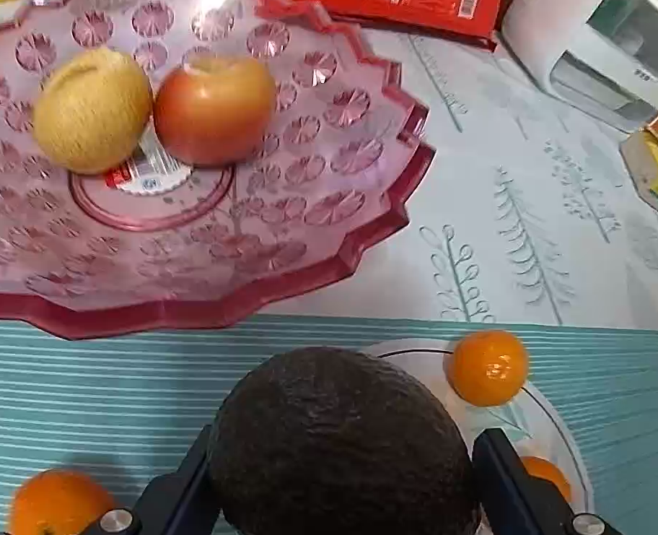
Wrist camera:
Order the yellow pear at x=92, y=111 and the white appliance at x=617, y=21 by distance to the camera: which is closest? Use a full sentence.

Measured from the camera, the closer of the yellow pear at x=92, y=111 and the white appliance at x=617, y=21 is the yellow pear.

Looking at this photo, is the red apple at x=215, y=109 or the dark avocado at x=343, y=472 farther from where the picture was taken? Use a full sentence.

From the camera's viewpoint, the farther of the red apple at x=215, y=109 and the dark avocado at x=343, y=472 is the red apple.

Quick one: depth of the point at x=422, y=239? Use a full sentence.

The distance between the lens and the point at x=422, y=239 is 27.1 centimeters.

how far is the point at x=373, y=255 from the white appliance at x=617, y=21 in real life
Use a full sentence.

Going straight from the white appliance at x=617, y=21 to the point at x=373, y=255 covers 44.7 centimeters.

